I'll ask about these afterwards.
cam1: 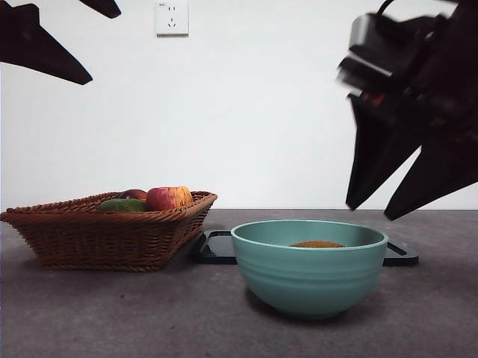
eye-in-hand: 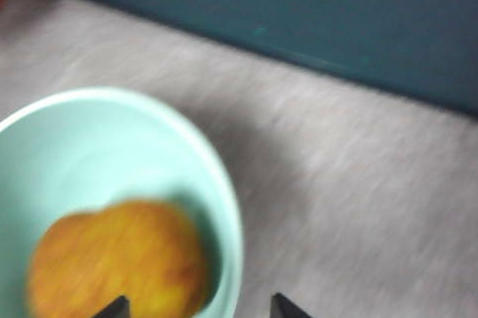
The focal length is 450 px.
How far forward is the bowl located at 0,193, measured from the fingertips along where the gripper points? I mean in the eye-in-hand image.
3 inches
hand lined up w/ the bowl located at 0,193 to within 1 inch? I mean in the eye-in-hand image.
No
